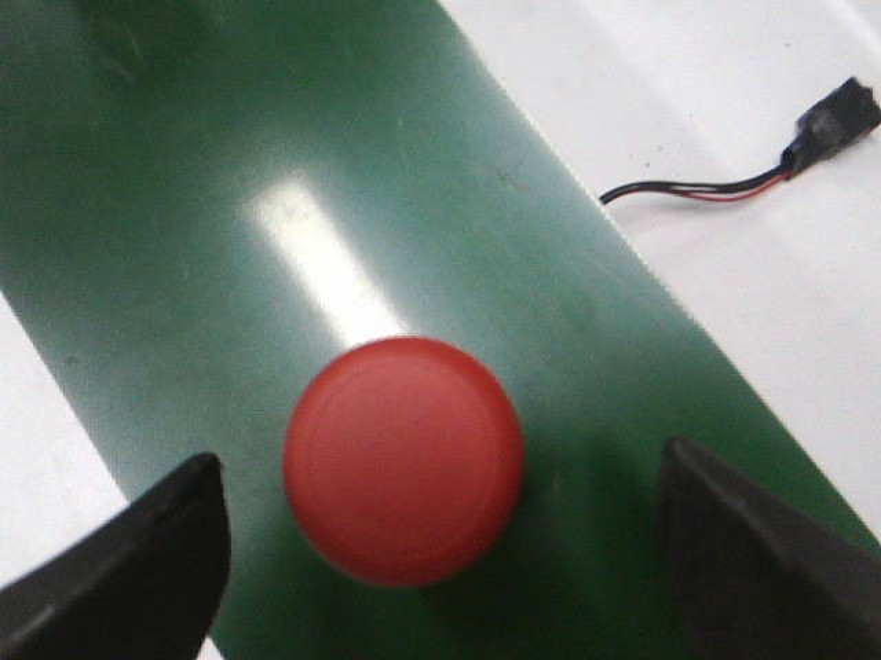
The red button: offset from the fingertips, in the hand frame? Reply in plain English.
8mm left, 10mm up and 2mm forward, gripper frame.

